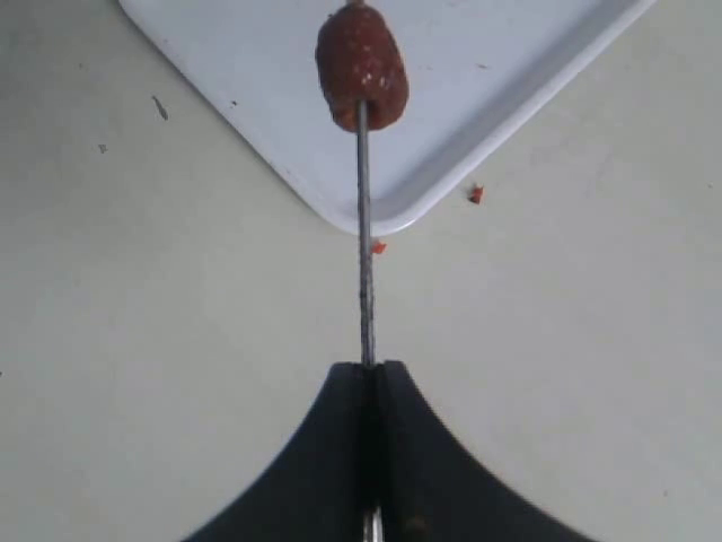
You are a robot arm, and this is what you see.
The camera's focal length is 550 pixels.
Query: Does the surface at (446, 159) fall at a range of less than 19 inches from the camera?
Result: Yes.
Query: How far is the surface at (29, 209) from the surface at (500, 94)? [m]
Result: 0.220 metres.
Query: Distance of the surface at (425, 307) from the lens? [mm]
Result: 239 millimetres.
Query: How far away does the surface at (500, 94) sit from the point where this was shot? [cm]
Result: 26.0 centimetres.
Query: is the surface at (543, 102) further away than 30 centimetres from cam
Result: No.
